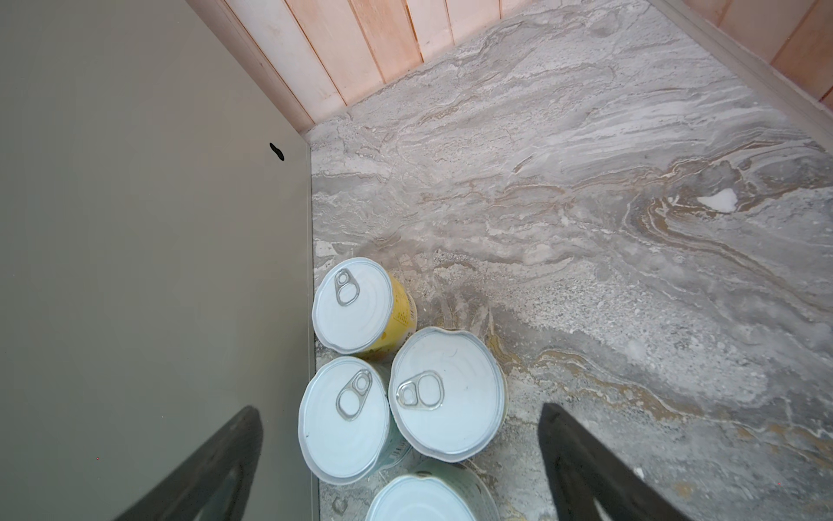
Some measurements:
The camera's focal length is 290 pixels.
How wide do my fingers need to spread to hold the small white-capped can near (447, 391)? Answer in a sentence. The breadth of the small white-capped can near (447, 391) is about 0.075 m.
